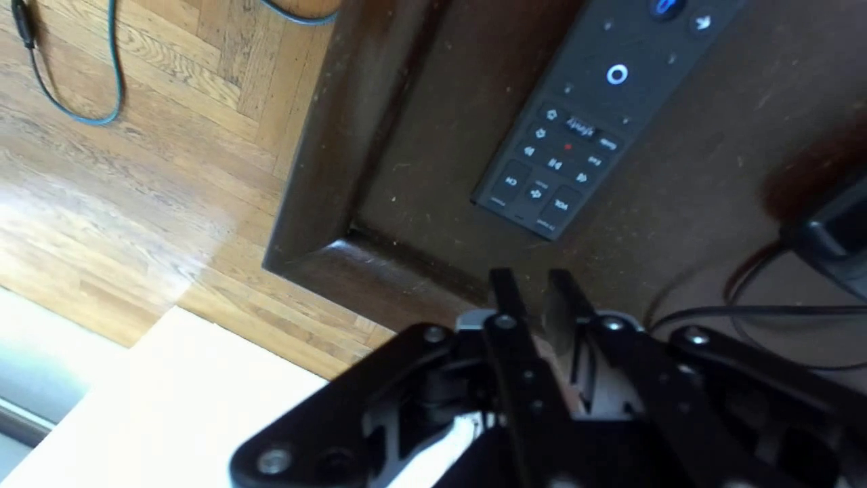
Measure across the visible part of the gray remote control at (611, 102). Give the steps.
Actual size: about 4.4 cm
Edge pixels: (556, 58), (643, 127)
Size in pixels = sqrt((643 - 556)^2 + (127 - 58)^2) = 111 px
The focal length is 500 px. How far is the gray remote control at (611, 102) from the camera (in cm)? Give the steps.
Distance = focal length * actual size / size in pixels = 500 * 4.4 / 111 = 19.8 cm
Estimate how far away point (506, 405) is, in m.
0.089
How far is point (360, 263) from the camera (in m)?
0.272
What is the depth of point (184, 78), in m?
1.010
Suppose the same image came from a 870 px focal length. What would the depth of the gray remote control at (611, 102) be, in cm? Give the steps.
Distance = focal length * actual size / size in pixels = 870 * 4.4 / 111 = 34.5 cm
